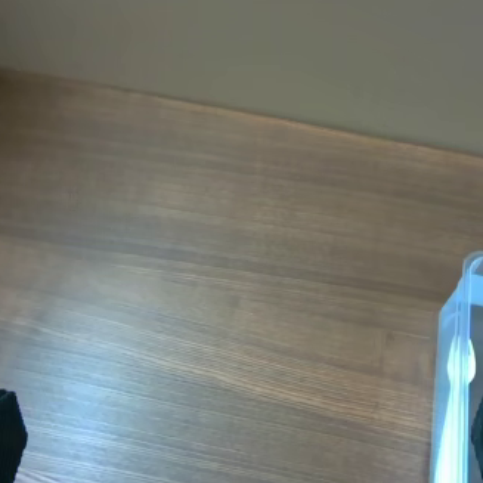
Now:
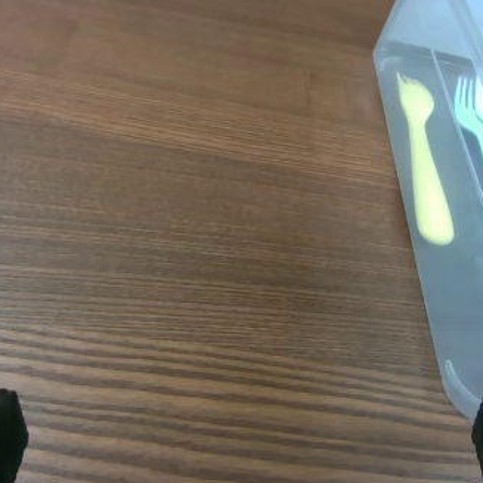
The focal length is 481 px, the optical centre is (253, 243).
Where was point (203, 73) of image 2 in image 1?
[312, 339]
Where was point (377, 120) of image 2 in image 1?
[430, 377]
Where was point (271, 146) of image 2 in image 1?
[348, 404]
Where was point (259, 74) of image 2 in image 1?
[350, 337]
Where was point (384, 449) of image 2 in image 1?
out of view
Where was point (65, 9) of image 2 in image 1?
[233, 287]
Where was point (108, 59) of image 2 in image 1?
[255, 331]
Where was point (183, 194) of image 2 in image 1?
[290, 442]
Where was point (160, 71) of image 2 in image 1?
[285, 339]
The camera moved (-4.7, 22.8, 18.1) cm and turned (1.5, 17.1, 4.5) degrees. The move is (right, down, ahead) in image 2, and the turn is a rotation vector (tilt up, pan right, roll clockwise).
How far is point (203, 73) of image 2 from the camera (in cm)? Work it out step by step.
In image 1: (312, 339)
Lens distortion: small
Without the rotation = (312, 339) rotated by (-1.5, -17.1, -4.5) degrees = (175, 354)
Disparity in y = 354 - 73 = 281 px
Pixels from centre = 354 - 243 = 111 px
Depth = (focal length × move down - pixels from centre × move ahead) / disparity = (481 × 22.8 - 111 × 18.1) / 281 = (10966.8 - 2009.1) / 281 = 8957.7 / 281 = 31.9 cm
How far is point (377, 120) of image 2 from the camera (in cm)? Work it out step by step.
In image 1: (430, 377)
Lens distortion: small
Without the rotation = (430, 377) rotated by (-1.5, -17.1, -4.5) degrees = (290, 374)
Disparity in y = 374 - 120 = 254 px
Pixels from centre = 374 - 243 = 131 px
Depth = (focal length × move down - pixels from centre × move ahead) / disparity = (481 × 22.8 - 131 × 18.1) / 254 = (10966.8 - 2371.1) / 254 = 8595.7 / 254 = 33.8 cm
